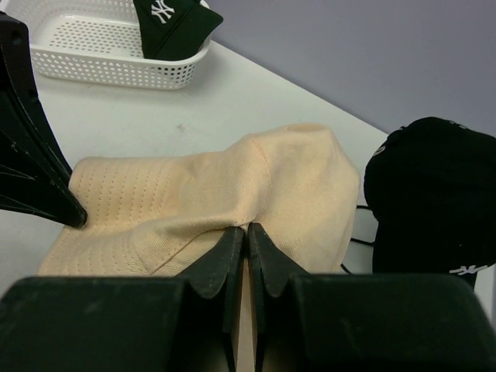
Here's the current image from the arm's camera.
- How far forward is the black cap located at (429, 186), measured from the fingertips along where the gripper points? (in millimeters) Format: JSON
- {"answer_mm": 119}
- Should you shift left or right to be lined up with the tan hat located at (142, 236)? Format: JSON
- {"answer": "left"}
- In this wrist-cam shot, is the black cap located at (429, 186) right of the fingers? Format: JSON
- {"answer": true}
